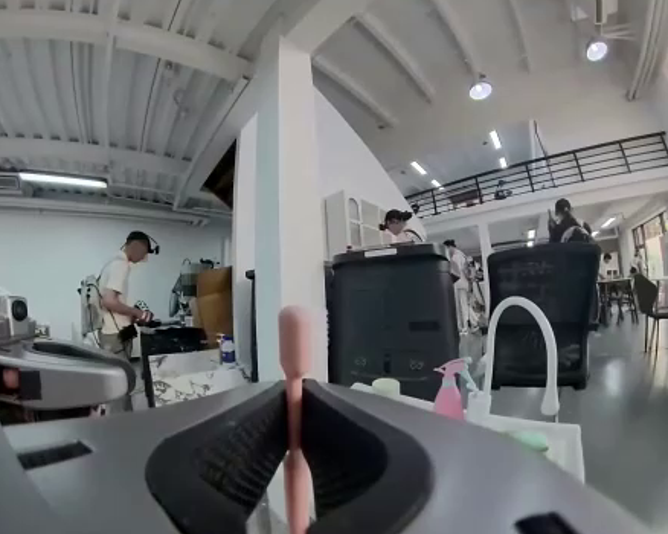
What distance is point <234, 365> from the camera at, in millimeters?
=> 1006 mm
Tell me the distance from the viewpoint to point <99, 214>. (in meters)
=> 2.59 m
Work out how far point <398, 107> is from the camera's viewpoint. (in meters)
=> 5.72 m
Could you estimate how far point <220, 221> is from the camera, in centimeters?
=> 407 cm
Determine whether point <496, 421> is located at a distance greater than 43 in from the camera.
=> No
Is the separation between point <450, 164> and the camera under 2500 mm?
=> No
